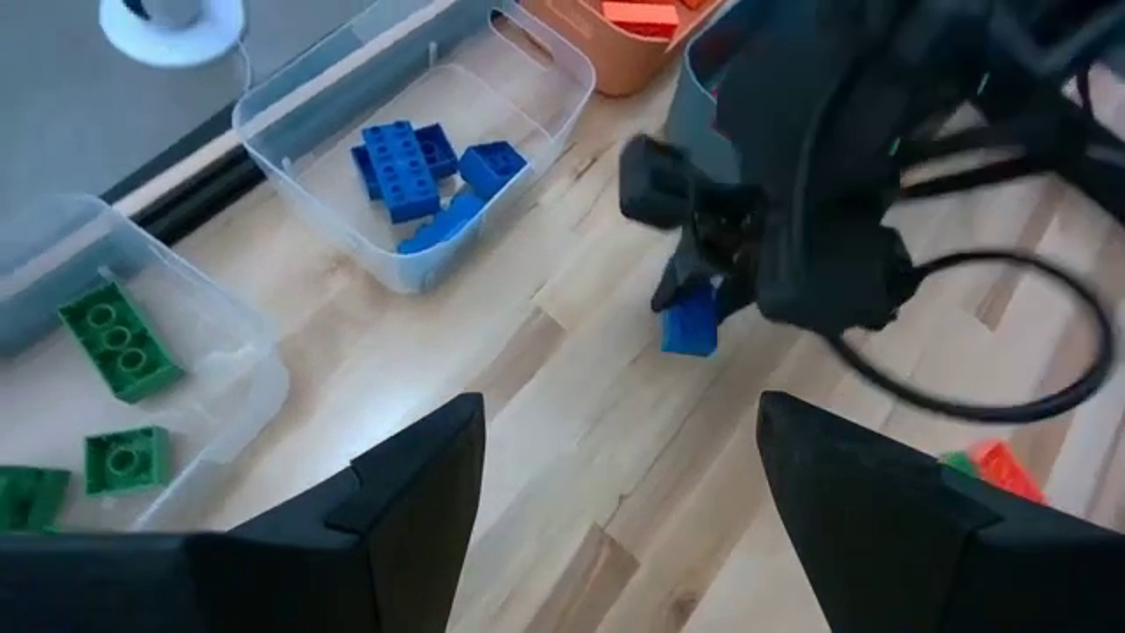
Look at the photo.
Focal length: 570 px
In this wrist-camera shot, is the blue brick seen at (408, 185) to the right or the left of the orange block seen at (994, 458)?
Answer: left
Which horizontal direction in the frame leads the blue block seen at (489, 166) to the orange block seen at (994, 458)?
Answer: right
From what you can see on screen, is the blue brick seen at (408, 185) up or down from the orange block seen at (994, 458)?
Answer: up
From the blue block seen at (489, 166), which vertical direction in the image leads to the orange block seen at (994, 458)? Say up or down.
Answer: down
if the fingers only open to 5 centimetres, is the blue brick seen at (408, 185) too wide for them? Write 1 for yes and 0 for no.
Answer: 0
